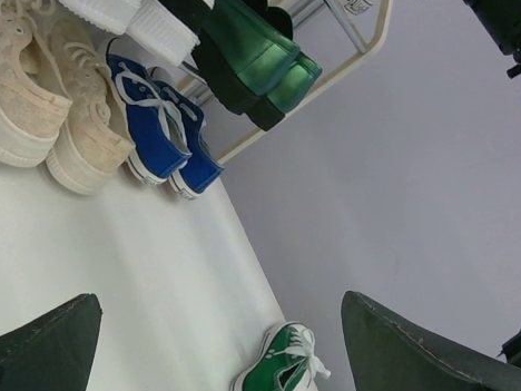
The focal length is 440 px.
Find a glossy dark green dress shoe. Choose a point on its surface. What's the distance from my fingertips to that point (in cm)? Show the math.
Where the fingertips would meet: at (218, 304), depth: about 14.9 cm
Glossy dark green dress shoe: at (244, 57), depth: about 50.1 cm
Forward = object depth - fingertip depth = 50.1 - 14.9 = 35.2 cm
Right of the fingertips: about 3.2 cm
Down from the fingertips: about -23.9 cm
Distance = sqrt(forward^2 + right^2 + down^2) = sqrt(35.2^2 + 3.2^2 + (-23.9)^2) = 42.7 cm
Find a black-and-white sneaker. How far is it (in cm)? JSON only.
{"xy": [167, 23], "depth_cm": 39.4}
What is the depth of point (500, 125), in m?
0.69
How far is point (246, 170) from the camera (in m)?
0.93
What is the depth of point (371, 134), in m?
0.80
